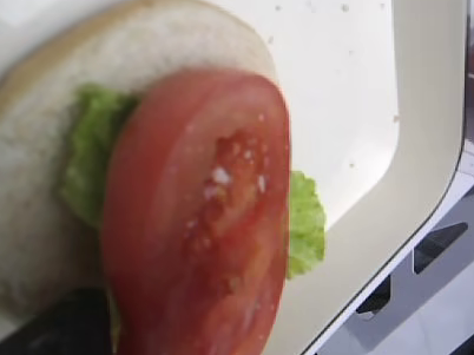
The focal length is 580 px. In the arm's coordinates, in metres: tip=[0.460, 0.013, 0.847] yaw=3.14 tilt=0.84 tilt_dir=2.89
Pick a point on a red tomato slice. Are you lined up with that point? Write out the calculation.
Red tomato slice: pixel (193, 227)
Where the gripper would land if lowered vertically: (246, 292)
Gap right in the image ≈ -0.010 m
Gap up in the image ≈ 0.021 m
Image right, in the arm's axes = (cos(yaw), sin(yaw)) = (cos(3.14), sin(3.14)) = (-1.000, 0.002)
Image up, in the arm's axes = (-sin(yaw), cos(yaw)) = (-0.002, -1.000)
Move = gap right * image right + gap up * image up = -0.010 * (-1.000, 0.002) + 0.021 * (-0.002, -1.000) = (0.010, -0.021) m
New position = tip + move = (0.460, 0.013) + (0.010, -0.021) = (0.470, -0.008) m
Length of the move = sqrt(0.010^2 + (-0.021)^2) = 0.023 m
Lined up (within 0.02 m)? 0.023 >= 0.02, so no
